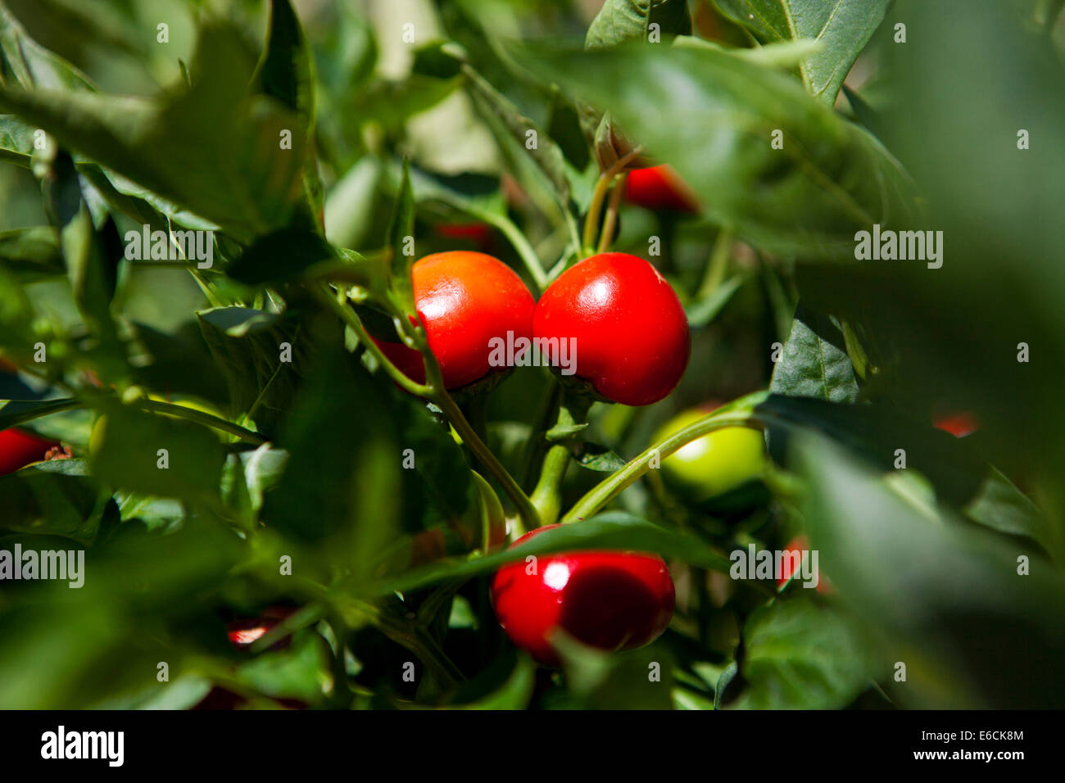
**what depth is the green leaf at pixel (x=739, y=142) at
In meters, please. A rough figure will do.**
0.12 meters.

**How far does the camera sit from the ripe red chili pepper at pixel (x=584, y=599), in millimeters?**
152 millimeters.

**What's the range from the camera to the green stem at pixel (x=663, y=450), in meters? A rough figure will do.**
0.16 meters.

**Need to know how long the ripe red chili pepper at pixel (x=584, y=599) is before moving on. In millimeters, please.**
26 millimeters.

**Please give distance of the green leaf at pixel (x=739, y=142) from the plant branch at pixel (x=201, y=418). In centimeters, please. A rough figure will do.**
9 centimeters.

